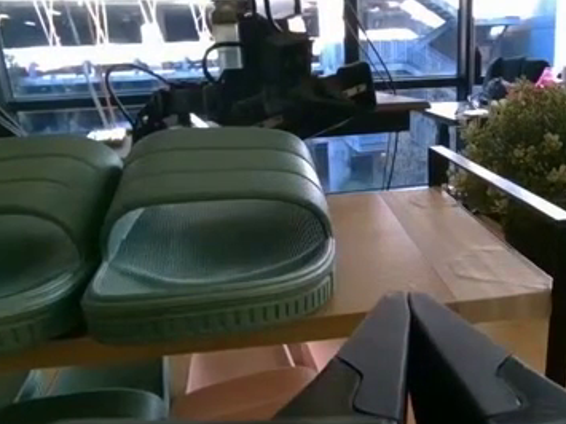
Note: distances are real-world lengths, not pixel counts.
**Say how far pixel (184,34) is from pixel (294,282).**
3.308 meters

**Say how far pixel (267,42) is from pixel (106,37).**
2.985 meters

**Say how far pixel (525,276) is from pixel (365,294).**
0.079 meters

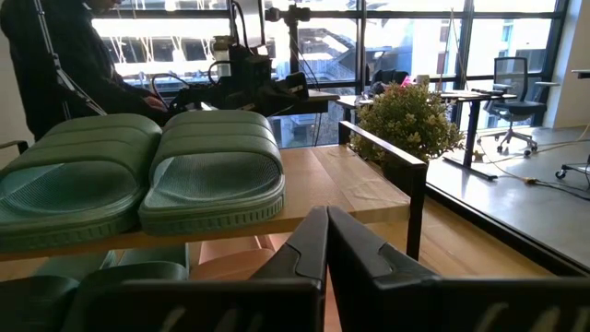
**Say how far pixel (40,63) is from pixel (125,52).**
2.876 meters

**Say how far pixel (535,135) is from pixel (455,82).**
1.380 meters

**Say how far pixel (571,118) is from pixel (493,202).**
2.924 meters

